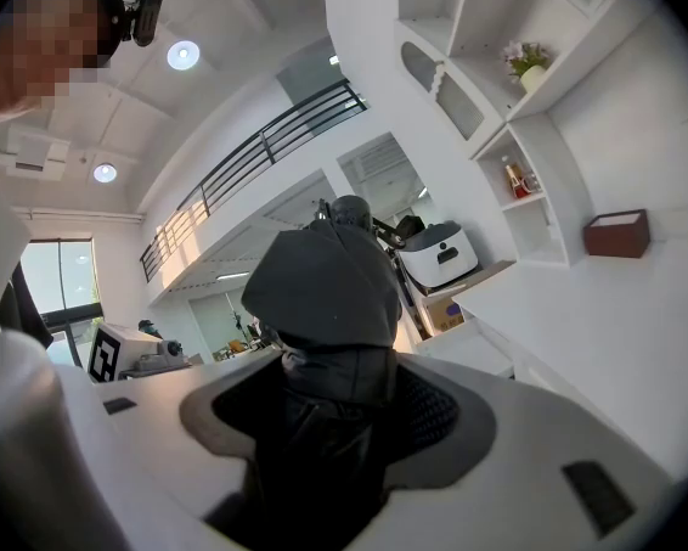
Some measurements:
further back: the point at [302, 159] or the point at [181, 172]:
point at [181, 172]
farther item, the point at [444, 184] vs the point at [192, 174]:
point at [192, 174]
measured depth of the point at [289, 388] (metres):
0.09
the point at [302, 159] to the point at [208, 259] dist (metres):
3.19
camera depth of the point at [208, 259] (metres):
3.62
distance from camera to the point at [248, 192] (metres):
2.33
